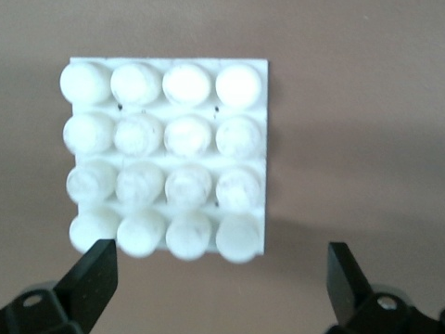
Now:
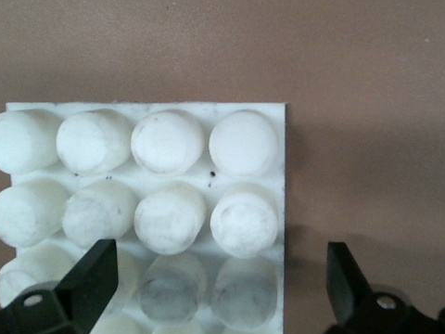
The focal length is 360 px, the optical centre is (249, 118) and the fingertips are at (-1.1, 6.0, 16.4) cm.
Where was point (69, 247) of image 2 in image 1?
[114, 160]
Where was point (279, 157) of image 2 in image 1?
[263, 95]
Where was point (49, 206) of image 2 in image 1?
[104, 129]
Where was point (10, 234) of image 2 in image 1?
[78, 146]
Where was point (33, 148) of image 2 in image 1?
[96, 86]
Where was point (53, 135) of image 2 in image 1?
[108, 79]
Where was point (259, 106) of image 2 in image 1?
[249, 61]
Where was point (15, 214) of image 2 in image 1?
[81, 132]
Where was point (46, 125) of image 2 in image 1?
[102, 72]
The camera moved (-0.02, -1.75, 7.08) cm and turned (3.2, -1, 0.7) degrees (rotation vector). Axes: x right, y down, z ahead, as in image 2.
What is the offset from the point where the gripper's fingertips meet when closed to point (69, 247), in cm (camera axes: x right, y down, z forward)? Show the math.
Match in image 1: (114, 160)
Lens distortion: small
With the camera's turn undone = (114, 160) rotated by (-3.2, 1, -0.7) degrees = (121, 182)
Disparity in y = 182 - 247 = -65 px
Pixels from centre = 182 - 118 = 64 px
Depth = (focal length * move down - pixels from centre * move ahead) / disparity = (360 * (-1.75) - 64 * 7.08) / (-65) = (-630 - 453.12) / (-65) = -1083.12 / (-65) = 16.7 cm
Right of the camera = (x - centre x) * depth / focal length = (69 - 249) * 16.7 / 360 = -8.3 cm
Down from the camera = (y - centre y) * depth / focal length = (247 - 118) * 16.7 / 360 = 6.0 cm
Offset = (right, down, depth) - fingertips = (-8.3, 6.0, 16.7) - (-1.1, 6.0, 16.4) = (-7.2, 0.0, 0.3) cm
Would closing now pinch that exact spot? no
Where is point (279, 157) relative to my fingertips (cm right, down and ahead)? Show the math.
Match in image 1: (263, 95)
Lens distortion: small
With the camera's turn undone = (263, 95) rotated by (-3.2, 1, -0.7) degrees = (269, 115)
Disparity in y = 115 - 157 = -42 px
Pixels from centre = 115 - 118 = -3 px
Depth = (focal length * move down - pixels from centre * move ahead) / disparity = (360 * (-1.75) - (-3) * 7.08) / (-42) = (-630 - (-21.24)) / (-42) = -608.76 / (-42) = 14.5 cm
Right of the camera = (x - centre x) * depth / focal length = (279 - 249) * 14.5 / 360 = 1.2 cm
Down from the camera = (y - centre y) * depth / focal length = (157 - 118) * 14.5 / 360 = 1.6 cm
Offset = (right, down, depth) - fingertips = (1.2, 1.6, 14.5) - (-1.1, 6.0, 16.4) = (2.3, -4.4, -1.9) cm
Would closing now pinch that exact spot? no
